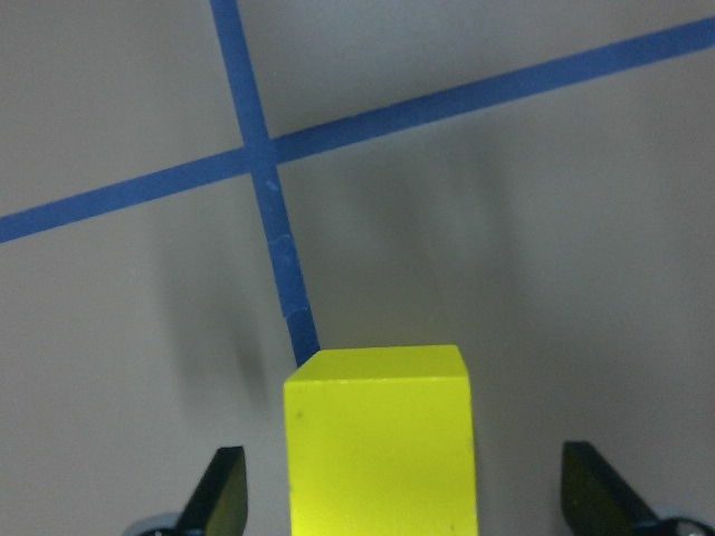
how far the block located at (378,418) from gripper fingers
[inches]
roughly 1.3 inches
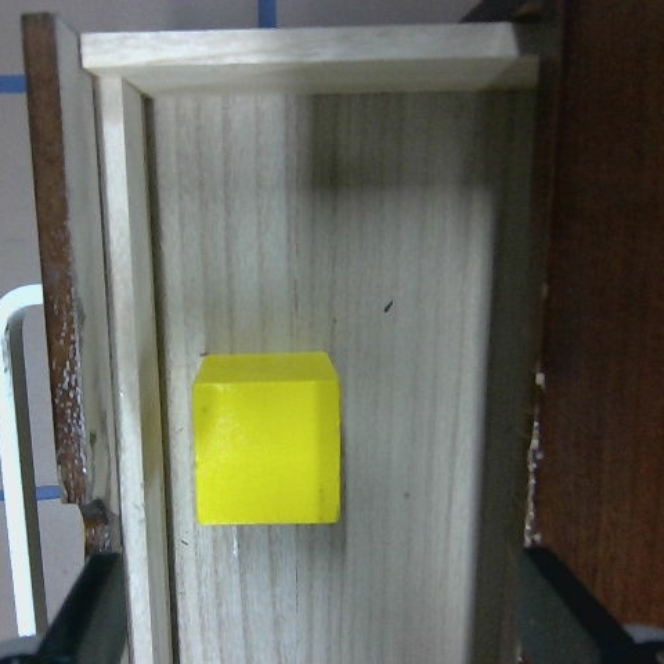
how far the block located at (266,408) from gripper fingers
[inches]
roughly 2.5 inches
